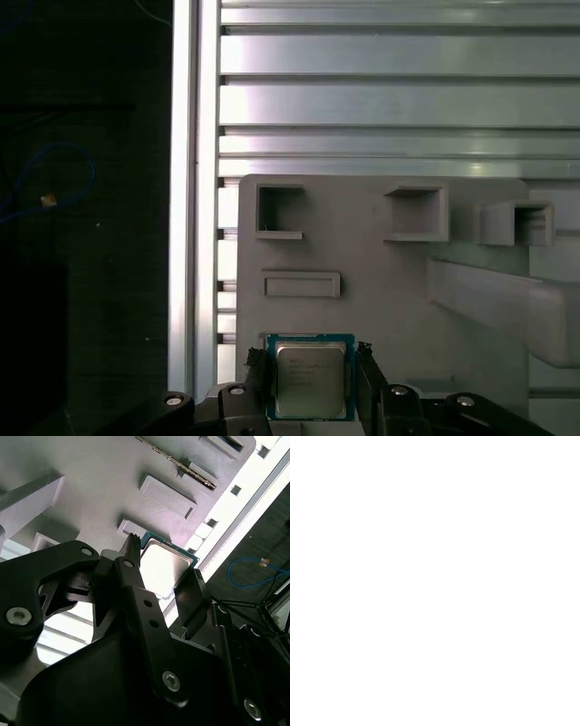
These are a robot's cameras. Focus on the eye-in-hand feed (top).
Does the cpu near <311, 387> lie beyond 30 centimeters of the camera?
[A] No
[B] Yes
[A] No
Work out how far point <526, 124> is from the cpu near <311, 387>.
[A] 98 centimeters
[B] 26 centimeters
[C] 50 centimeters
[B] 26 centimeters
which of point <526, 124> and point <77, 248> does the camera see from farther away
[A] point <77, 248>
[B] point <526, 124>
[A] point <77, 248>
Point <157, 112> — depth?
[A] 113 centimeters
[B] 78 centimeters
[C] 164 centimeters
[D] 237 centimeters
[A] 113 centimeters
Of point <146, 362> and point <478, 124>, which one is farther from the camera?
[A] point <146, 362>
[B] point <478, 124>
[A] point <146, 362>
Find the distance between point <478, 124> and point <157, 112>.
[A] 431 centimeters
[B] 214 centimeters
[C] 106 centimeters
[C] 106 centimeters
Checking: how far is point <111, 290> from my camera right now?
[A] 111 centimeters
[B] 174 centimeters
[C] 274 centimeters
[D] 430 centimeters
[A] 111 centimeters
